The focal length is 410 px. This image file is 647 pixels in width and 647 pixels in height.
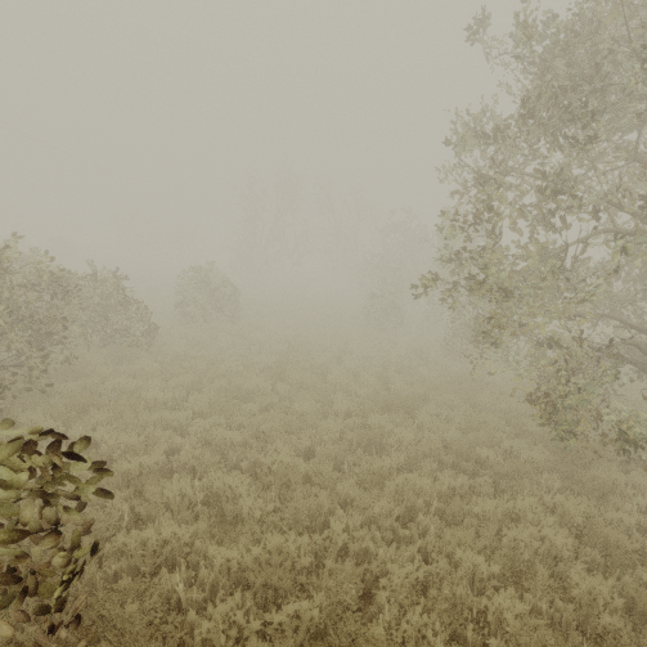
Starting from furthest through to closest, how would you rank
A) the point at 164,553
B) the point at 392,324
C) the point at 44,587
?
the point at 392,324, the point at 164,553, the point at 44,587

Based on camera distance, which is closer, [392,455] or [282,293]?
[392,455]

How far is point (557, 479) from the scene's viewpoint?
7.25 meters

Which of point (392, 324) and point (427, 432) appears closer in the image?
point (427, 432)

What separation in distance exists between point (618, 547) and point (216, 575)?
5.76 m

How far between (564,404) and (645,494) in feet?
7.58

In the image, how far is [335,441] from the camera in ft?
27.6

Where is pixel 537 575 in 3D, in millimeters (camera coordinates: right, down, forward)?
(2610, 3075, 4797)

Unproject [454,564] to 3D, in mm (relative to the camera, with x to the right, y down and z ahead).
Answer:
(1723, 3139, 5220)

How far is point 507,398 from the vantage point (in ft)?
37.1

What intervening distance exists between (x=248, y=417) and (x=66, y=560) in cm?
652

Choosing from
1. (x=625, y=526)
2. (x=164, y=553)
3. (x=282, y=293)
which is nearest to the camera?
(x=164, y=553)

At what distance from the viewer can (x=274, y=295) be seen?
33271 mm

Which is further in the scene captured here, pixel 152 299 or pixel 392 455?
pixel 152 299

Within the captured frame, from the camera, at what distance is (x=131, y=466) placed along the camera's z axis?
6.58m

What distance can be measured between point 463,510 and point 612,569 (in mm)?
2110

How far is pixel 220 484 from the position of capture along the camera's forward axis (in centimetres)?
608

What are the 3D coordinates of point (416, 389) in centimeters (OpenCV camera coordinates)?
(267, 187, 1152)

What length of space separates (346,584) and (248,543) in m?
1.31

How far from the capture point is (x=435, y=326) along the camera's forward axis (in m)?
22.8

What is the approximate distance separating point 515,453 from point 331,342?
9.30 metres

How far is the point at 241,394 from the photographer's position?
10.5 m
